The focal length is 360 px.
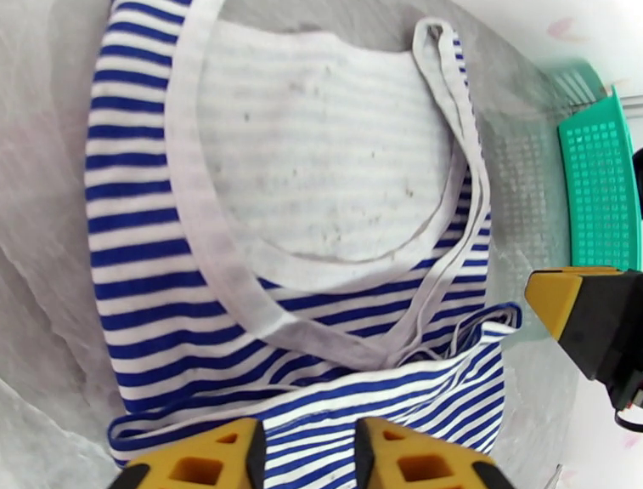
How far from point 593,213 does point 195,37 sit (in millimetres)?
436

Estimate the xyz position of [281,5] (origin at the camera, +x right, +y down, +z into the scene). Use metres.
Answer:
(-0.018, -0.110, 0.135)

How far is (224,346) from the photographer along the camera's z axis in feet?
0.371

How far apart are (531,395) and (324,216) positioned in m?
0.320

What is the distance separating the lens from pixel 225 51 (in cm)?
12.1

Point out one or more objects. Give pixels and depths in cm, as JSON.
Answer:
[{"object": "basket", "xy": [601, 184], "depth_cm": 31.0}]

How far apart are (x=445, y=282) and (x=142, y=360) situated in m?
0.159

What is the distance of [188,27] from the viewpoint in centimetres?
10.6

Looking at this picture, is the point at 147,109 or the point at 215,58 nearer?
the point at 147,109

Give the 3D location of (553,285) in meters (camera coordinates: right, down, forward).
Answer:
(0.123, 0.021, 0.157)

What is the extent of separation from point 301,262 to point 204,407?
0.218 feet

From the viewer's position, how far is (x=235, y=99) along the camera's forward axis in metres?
0.124

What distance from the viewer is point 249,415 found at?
0.344ft

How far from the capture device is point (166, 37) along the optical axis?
0.099 meters

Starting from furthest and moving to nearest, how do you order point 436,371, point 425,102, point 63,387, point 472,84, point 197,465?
1. point 472,84
2. point 425,102
3. point 436,371
4. point 63,387
5. point 197,465

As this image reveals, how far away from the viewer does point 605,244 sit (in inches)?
12.41

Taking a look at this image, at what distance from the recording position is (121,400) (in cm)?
9.8

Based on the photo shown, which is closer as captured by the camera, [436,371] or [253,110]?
[253,110]
